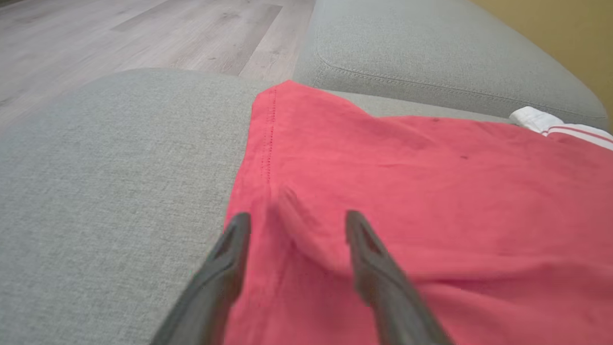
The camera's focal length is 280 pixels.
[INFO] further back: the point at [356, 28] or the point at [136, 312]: point at [356, 28]
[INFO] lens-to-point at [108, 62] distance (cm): 108
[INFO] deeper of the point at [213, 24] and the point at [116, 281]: point at [213, 24]
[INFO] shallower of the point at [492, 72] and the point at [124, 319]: point at [124, 319]
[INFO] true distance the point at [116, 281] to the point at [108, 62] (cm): 129
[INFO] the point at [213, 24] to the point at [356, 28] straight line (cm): 130
